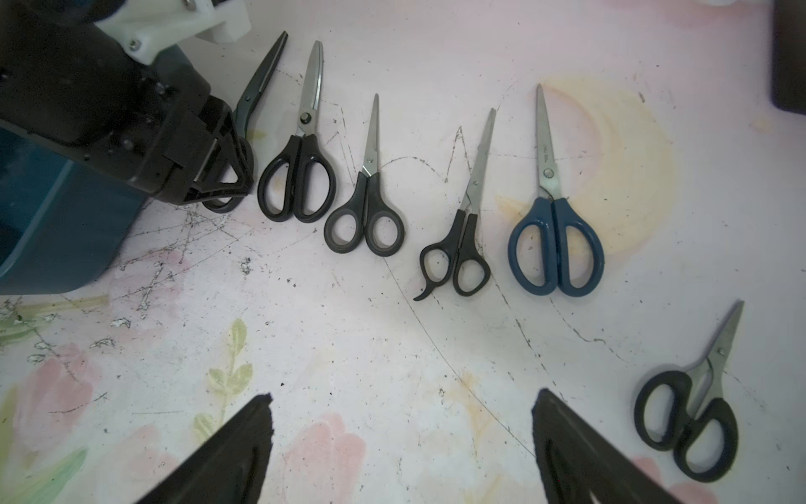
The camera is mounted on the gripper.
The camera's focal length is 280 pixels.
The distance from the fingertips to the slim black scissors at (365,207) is 16.4 cm.
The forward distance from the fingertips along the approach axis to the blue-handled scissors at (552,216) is 14.4 cm.
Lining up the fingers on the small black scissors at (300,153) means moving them 8.7 cm left and 4.7 cm up.
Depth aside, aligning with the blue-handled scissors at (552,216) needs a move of 11.7 cm right and 1.1 cm up.
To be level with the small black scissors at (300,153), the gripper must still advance 19.1 cm.
